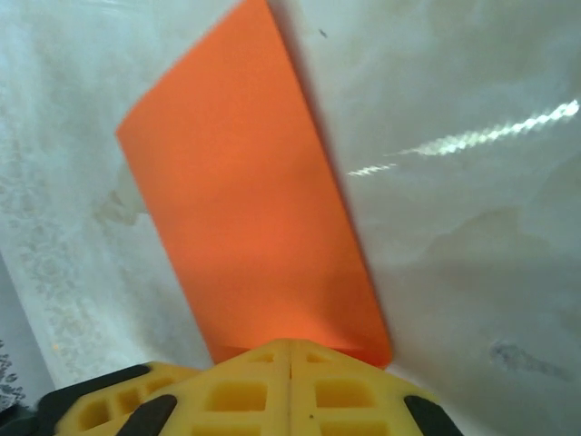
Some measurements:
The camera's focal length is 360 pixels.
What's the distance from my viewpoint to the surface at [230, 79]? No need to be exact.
10 cm
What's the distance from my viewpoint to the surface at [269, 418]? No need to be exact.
6 cm
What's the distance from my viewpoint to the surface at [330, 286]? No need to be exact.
10 cm
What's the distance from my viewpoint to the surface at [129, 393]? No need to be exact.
14 cm
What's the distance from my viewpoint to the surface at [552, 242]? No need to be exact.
6 cm
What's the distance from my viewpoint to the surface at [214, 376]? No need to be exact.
7 cm
